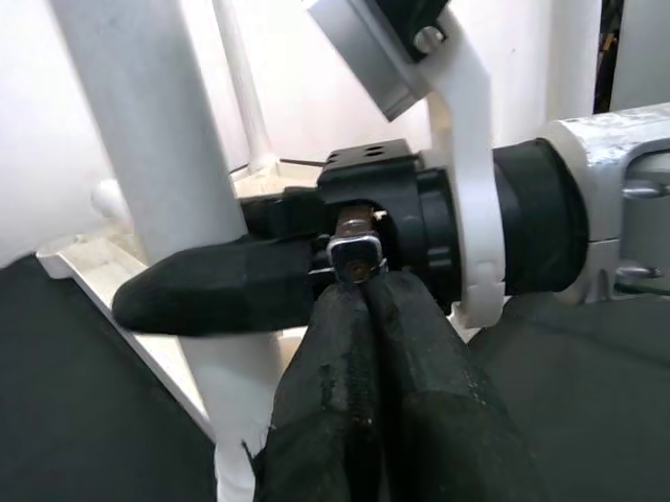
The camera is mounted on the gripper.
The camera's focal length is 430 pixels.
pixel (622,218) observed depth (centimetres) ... 11.1
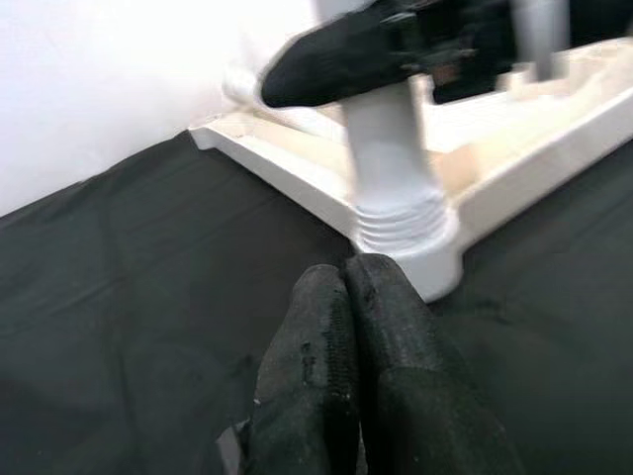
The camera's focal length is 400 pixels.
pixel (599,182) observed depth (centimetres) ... 24.7
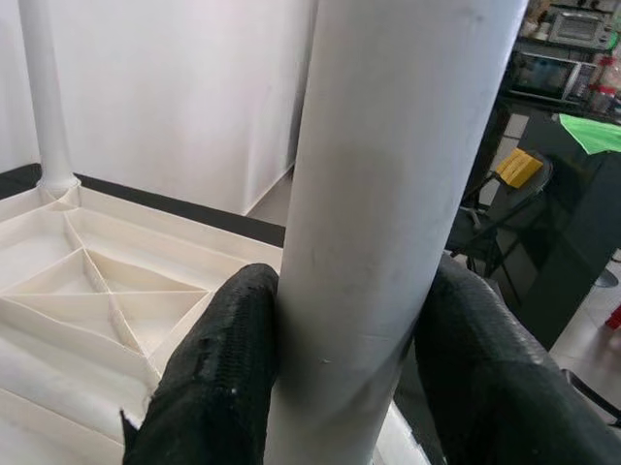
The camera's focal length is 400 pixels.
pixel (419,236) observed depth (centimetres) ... 6.5
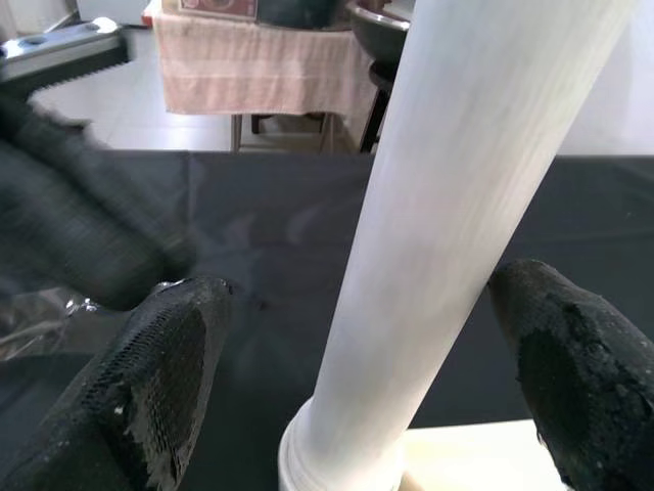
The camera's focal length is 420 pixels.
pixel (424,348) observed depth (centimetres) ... 10.2
